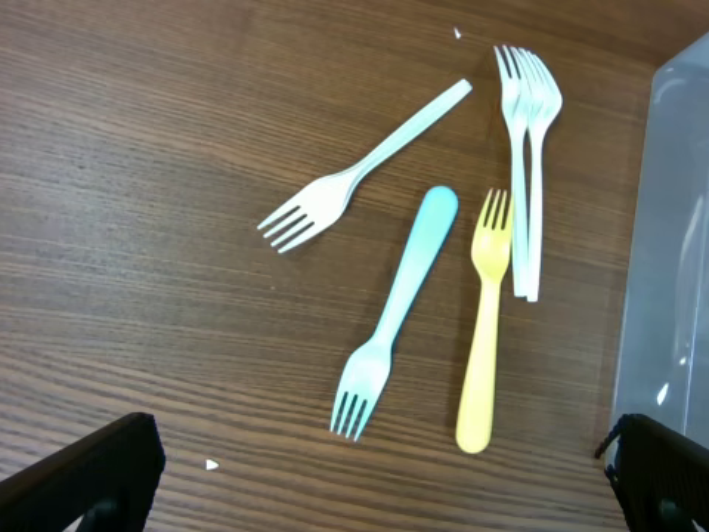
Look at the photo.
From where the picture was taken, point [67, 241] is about 27 cm away.
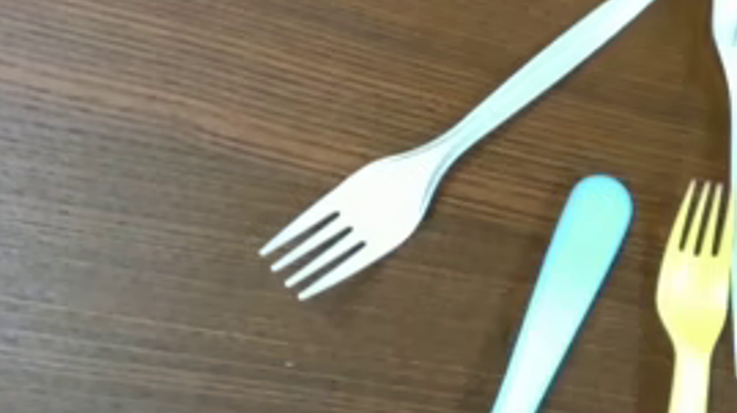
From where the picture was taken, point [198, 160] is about 29 cm away.
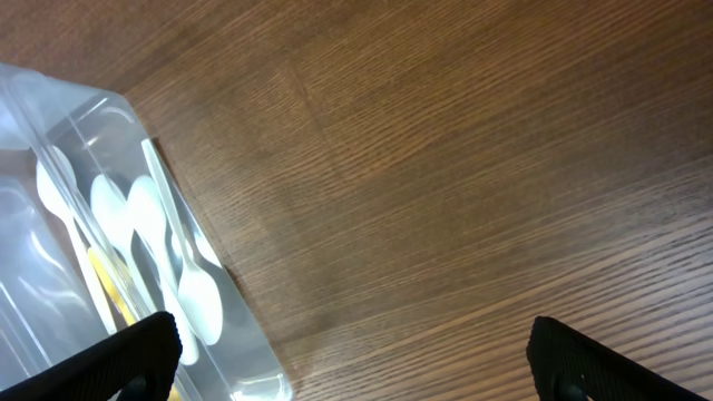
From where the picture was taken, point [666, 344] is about 23 cm away.
